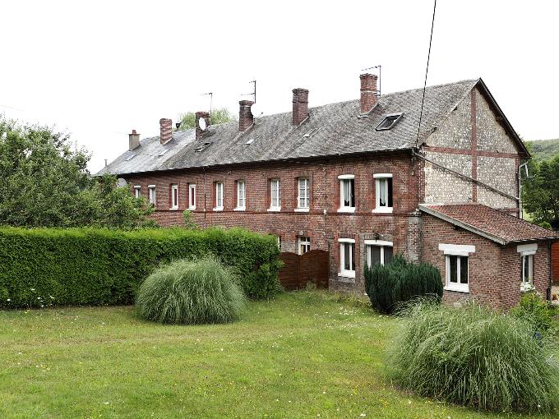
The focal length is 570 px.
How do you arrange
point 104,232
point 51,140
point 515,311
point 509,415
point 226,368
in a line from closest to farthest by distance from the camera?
point 509,415 < point 226,368 < point 515,311 < point 104,232 < point 51,140

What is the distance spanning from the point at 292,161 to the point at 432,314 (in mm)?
17832

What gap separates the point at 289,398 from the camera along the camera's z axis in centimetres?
855

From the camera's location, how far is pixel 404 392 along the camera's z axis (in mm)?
8976

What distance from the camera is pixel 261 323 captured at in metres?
16.4

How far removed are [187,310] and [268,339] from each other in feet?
11.5

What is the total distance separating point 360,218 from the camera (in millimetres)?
23736

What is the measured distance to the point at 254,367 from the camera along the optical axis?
33.5 feet

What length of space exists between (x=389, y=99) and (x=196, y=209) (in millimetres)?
13342

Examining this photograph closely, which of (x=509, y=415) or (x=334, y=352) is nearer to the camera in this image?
(x=509, y=415)

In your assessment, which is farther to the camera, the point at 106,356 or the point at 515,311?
the point at 515,311

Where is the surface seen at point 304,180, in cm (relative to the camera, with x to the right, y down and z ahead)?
(117, -136, 2660)

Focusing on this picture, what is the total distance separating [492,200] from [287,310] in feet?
37.3

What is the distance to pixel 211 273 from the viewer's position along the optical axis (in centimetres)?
1631

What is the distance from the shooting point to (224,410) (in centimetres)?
787

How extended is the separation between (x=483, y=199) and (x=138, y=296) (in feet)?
50.4

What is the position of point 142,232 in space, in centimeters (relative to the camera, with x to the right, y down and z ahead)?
(-461, 76, 1932)

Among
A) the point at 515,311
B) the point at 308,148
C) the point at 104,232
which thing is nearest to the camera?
the point at 515,311

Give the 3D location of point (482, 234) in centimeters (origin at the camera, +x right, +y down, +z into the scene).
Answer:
(685, 84, 1925)

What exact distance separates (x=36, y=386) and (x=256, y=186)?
2098cm

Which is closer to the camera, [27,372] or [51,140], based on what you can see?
[27,372]

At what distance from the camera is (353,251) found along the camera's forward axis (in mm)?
24440

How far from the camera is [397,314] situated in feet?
57.0
